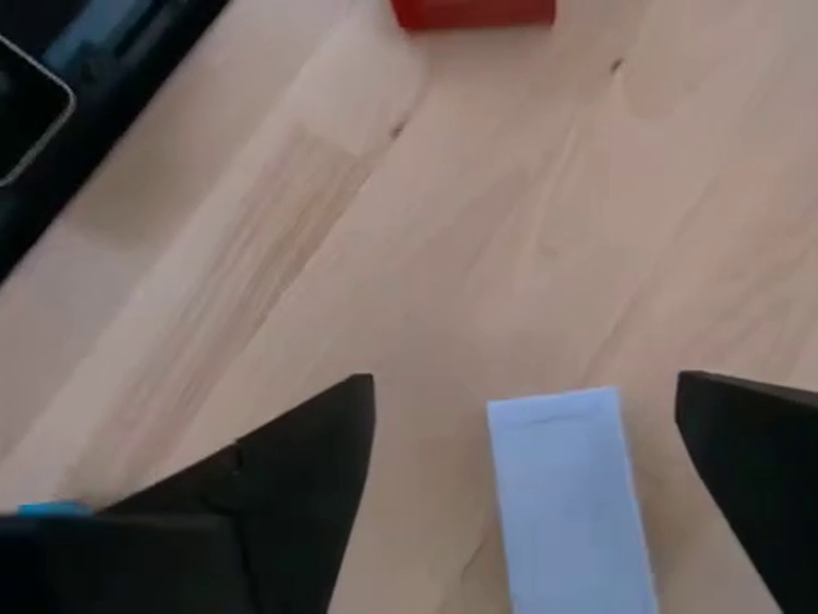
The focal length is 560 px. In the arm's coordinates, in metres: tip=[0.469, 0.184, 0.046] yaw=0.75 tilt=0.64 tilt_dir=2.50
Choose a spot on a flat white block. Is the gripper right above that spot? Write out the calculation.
Flat white block: at (571, 495)
Spot straight below the gripper: (540, 416)
Offset right in the image ≈ 0.007 m
Offset up in the image ≈ -0.019 m
Image right, in the arm's axes = (cos(yaw), sin(yaw)) = (cos(0.75), sin(0.75)) = (0.732, 0.682)
Image up, in the arm's axes = (-sin(yaw), cos(yaw)) = (-0.682, 0.732)
Move = offset right × image right + offset up × image up = 0.007 × (0.732, 0.682) + (-0.019) × (-0.682, 0.732) = (0.018, -0.009) m
Target = tip + move = (0.469, 0.184) + (0.018, -0.009) = (0.487, 0.175) m
Length of the move = √(0.018² + (-0.009)²) = 0.02012 m
Lined up (within 0.02 m)? 0.02012 ≥ 0.02, so no
